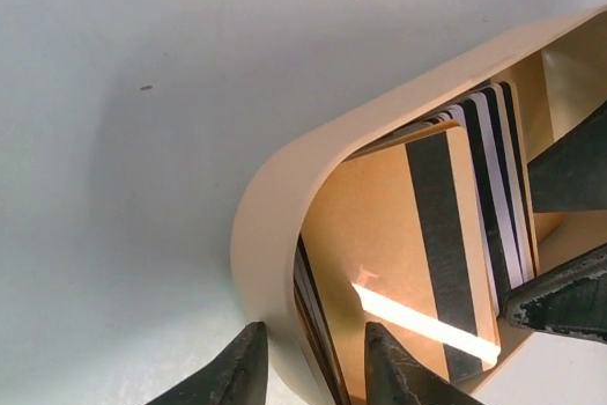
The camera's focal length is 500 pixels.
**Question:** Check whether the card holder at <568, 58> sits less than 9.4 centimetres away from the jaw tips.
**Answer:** No.

